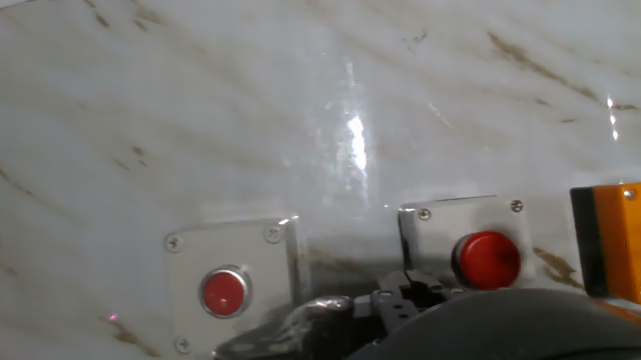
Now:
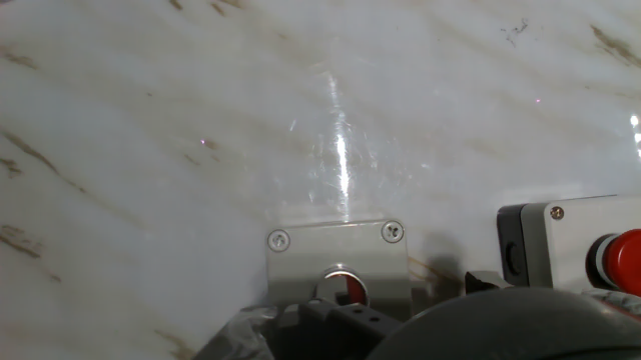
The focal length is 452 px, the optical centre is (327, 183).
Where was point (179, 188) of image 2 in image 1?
[109, 191]
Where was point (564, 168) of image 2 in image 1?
[459, 168]
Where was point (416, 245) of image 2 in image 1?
[324, 239]
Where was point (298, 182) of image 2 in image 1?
[217, 184]
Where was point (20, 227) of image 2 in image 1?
out of view
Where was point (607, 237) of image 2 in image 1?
[466, 237]
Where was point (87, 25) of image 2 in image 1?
[23, 43]
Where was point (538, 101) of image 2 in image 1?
[437, 106]
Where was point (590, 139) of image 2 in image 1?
[484, 141]
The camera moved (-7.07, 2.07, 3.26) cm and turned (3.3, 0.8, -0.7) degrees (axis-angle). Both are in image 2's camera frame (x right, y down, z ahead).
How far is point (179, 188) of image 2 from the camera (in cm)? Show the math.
Same point in image 1: (109, 191)
Lens distortion: small
Without the rotation = (109, 191) rotated by (-3.3, -0.8, 0.7) degrees = (100, 215)
Shift in x = 100 - 179 = -79 px
Pixels from centre = 100 - 327 = -227 px
Depth = (focal length * move right - pixels from centre * move ahead) / shift = (452 * (-7.07) - (-227) * 3.26) / (-79) = (-3195.64 - (-740.02)) / (-79) = -2455.62 / (-79) = 31.1 cm
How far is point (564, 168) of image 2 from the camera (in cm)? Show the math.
Same point in image 1: (459, 168)
Lens distortion: small
Without the rotation = (459, 168) rotated by (-3.3, -0.8, 0.7) degrees = (452, 196)
Shift in x = 452 - 564 = -112 px
Pixels from centre = 452 - 327 = 125 px
Depth = (focal length * move right - pixels from centre * move ahead) / shift = (452 * (-7.07) - 125 * 3.26) / (-112) = (-3195.64 - 407.5) / (-112) = -3603.14 / (-112) = 32.2 cm
